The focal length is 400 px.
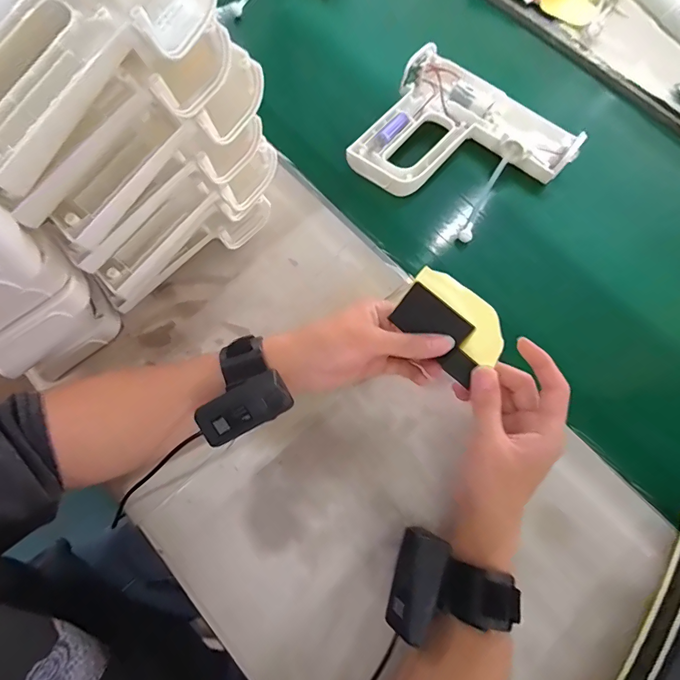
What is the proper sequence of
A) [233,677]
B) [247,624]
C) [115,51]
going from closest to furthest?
1. [115,51]
2. [247,624]
3. [233,677]

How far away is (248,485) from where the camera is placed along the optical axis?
35.8cm

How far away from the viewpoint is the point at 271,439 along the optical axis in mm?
367

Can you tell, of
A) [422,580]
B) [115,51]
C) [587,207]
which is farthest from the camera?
[587,207]

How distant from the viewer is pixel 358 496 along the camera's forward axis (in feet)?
1.142

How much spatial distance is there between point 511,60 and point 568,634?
72.4cm

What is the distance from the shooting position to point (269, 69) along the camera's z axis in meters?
0.885

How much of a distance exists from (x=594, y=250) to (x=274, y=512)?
2.131ft

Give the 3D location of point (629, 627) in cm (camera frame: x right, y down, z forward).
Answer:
(22.5, 22.3, 30.7)

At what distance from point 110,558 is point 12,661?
15.5cm

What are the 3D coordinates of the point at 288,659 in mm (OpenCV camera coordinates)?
(-41, 257, 319)

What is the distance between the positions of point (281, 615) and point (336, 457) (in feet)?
0.434

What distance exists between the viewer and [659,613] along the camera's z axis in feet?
1.007

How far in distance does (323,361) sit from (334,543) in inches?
6.22

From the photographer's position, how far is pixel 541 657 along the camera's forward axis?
12.35 inches

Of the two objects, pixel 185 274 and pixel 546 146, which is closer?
pixel 185 274

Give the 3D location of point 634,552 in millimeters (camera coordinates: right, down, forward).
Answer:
(248, 179, 333)

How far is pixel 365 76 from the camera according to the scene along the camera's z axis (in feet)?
2.891

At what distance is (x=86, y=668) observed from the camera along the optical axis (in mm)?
303

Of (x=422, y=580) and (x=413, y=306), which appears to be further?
(x=413, y=306)

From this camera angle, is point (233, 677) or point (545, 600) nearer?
point (545, 600)

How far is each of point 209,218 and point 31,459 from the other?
24.5 cm

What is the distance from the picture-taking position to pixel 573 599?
329 mm
